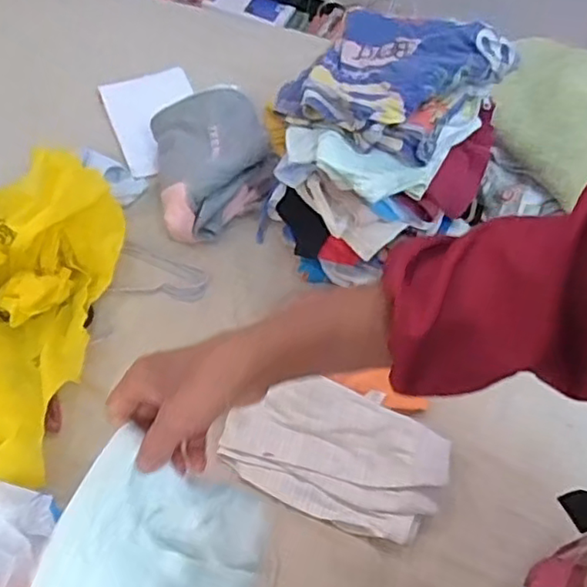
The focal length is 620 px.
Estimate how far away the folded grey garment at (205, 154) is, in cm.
88.1
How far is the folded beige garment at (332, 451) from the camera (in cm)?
71.6
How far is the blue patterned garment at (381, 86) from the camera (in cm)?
65.8
